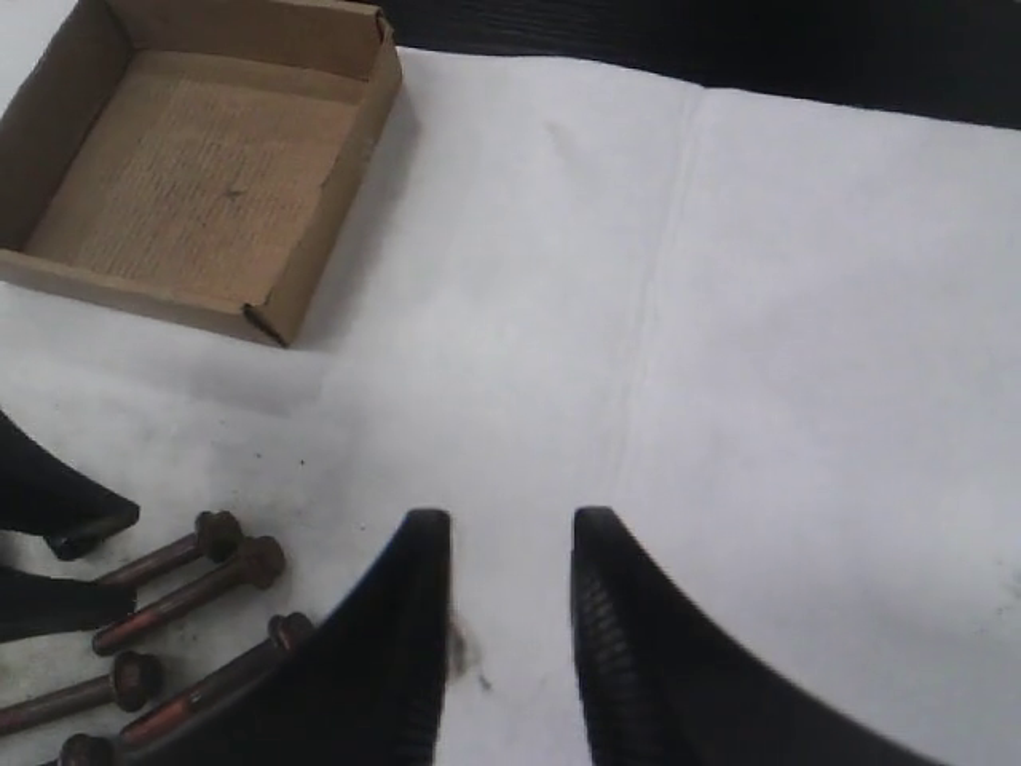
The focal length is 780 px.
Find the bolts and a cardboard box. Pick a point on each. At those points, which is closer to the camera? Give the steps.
Bolts: at (177, 562), depth ≈ 29.5 cm
Cardboard box: at (327, 209), depth ≈ 33.6 cm
Comparison: 29.5 < 33.6
Closer: bolts
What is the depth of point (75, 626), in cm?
23.4
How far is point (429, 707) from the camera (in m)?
0.096
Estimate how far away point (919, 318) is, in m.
0.307
